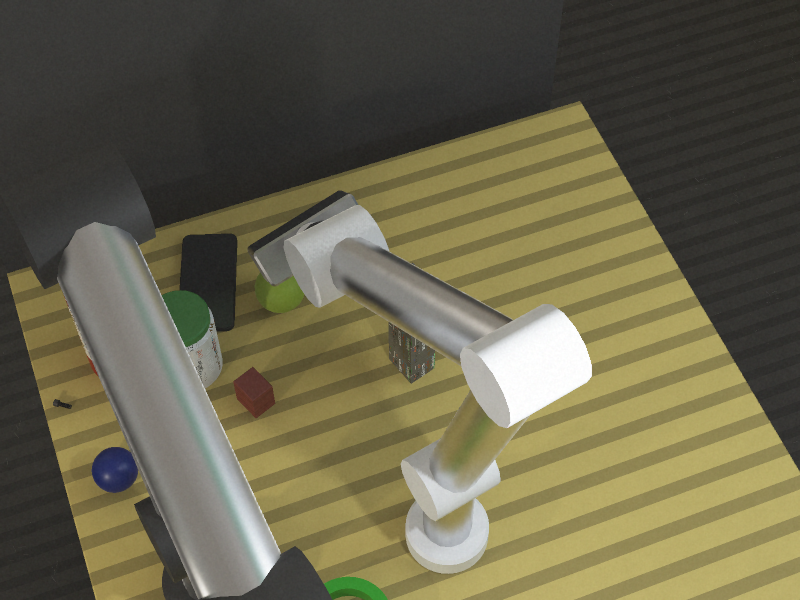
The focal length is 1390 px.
Give the depth of the spot at pixel (256, 382) relative to the camera. Use meters. ~1.76 meters
Is the distance from the camera to the spot at pixel (445, 511) smaller than the distance from the camera to the phone located at (211, 274)? True or false? true
For this image, determine the depth of the block located at (254, 392). Use meters. ~1.76 meters
Measured from the camera, is the spot at pixel (778, 73) farther than the spot at pixel (209, 44)? True or false? true
How far off is the ball located at (114, 469) from whoever took this picture (meters)? ~1.69 meters
How far does the spot at pixel (445, 511) sit from the ball located at (114, 469) (meters)? ~0.43 meters
